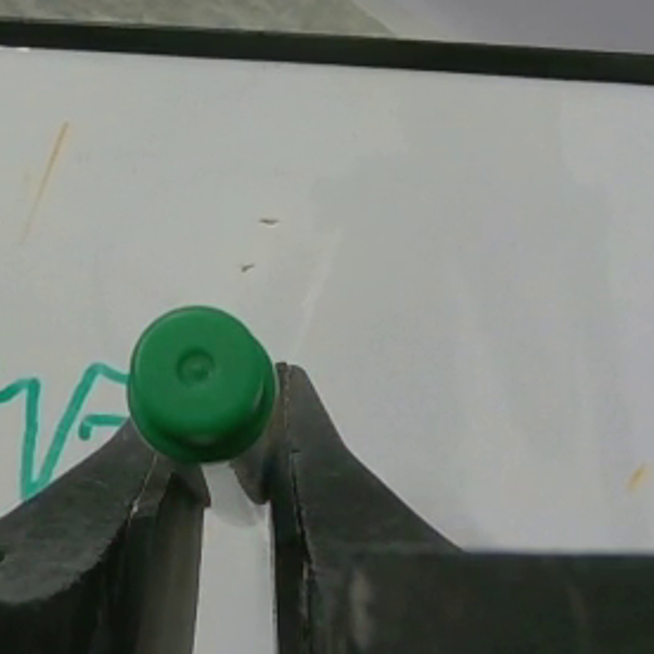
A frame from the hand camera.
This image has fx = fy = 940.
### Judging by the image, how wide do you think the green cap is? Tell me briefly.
I'd put it at 0.6 inches.

